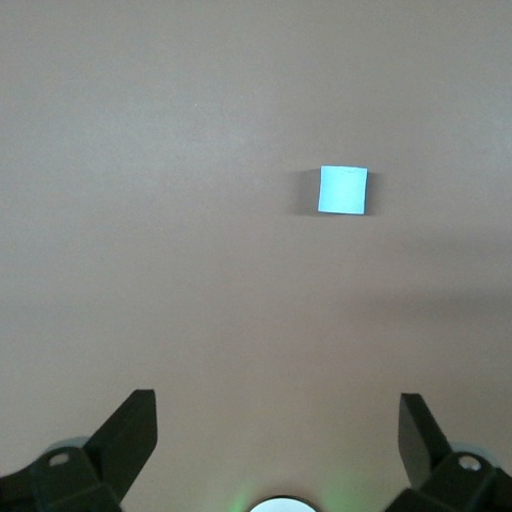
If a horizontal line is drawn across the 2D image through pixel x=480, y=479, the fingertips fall above it.
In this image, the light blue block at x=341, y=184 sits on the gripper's right.
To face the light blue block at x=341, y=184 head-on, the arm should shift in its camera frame up.
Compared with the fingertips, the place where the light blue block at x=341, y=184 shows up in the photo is higher.
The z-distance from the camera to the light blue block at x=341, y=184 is 536mm.
